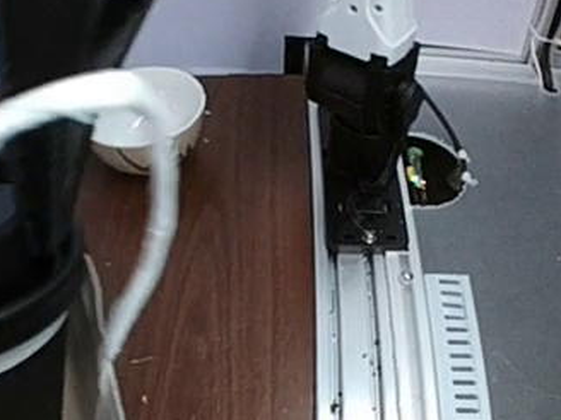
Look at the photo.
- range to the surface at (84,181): 52.5 cm.
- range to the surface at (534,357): 41.0 cm.
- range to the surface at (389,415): 38.1 cm.
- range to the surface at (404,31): 39.5 cm.
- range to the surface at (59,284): 11.9 cm.
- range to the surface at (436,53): 66.9 cm.
